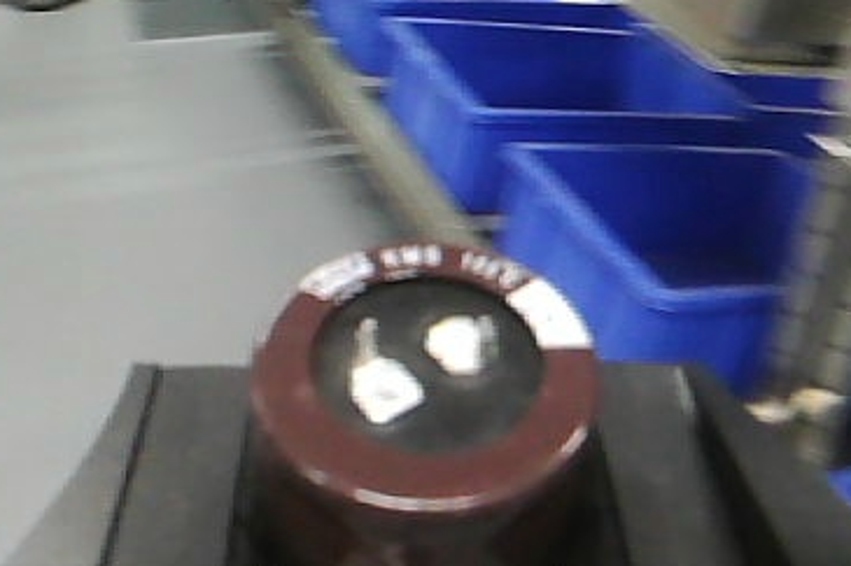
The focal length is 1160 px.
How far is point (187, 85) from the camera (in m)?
2.58
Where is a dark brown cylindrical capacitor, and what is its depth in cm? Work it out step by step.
Position in the image: (425, 380)
Endpoints: (259, 486), (577, 486)
Size in pixels = 577 − 259 = 318 px
Real size ≈ 2.8 cm
Depth = focal length × real size ÷ size in pixels = 1160 × 2.8 ÷ 318 = 10.2 cm
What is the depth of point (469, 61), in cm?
183.6
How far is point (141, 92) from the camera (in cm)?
254.4
